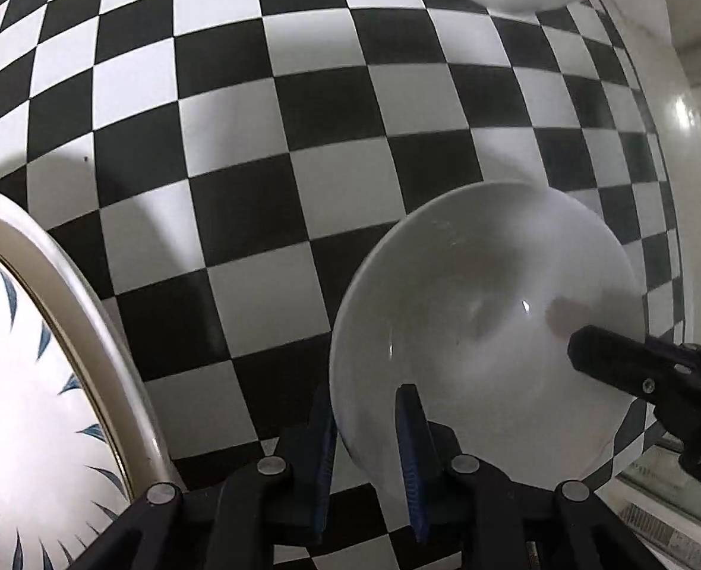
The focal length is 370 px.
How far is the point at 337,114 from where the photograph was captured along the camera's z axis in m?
0.142

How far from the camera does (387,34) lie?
145 millimetres

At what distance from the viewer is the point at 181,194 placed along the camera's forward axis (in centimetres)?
13.0

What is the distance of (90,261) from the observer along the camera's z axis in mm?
122

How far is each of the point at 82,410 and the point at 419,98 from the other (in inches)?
8.11

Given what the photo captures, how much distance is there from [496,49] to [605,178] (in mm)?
102

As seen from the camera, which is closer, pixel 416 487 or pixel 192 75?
pixel 416 487

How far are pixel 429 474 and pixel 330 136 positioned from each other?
5.05 inches

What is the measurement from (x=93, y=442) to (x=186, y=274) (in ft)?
0.296

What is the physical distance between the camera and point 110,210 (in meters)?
0.124

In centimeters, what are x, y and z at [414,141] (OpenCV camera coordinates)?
(2.8, -6.4, 14.9)

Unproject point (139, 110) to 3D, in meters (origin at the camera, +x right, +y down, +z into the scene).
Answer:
(-0.092, -0.076, 0.124)

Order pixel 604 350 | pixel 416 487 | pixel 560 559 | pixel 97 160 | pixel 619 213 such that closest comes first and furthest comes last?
pixel 560 559 → pixel 416 487 → pixel 604 350 → pixel 97 160 → pixel 619 213

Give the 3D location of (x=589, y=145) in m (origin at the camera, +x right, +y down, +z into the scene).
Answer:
(0.142, -0.086, 0.172)

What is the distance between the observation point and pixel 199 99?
0.425 feet

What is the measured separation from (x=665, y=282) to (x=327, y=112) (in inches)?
10.09

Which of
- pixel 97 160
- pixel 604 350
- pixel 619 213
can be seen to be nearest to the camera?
pixel 604 350

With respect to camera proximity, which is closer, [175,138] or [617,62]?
[175,138]

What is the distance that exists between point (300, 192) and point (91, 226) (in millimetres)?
91

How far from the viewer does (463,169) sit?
0.154 meters

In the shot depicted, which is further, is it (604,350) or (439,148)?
(439,148)

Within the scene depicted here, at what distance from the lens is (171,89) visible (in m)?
0.127

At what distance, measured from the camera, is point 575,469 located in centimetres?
10.9
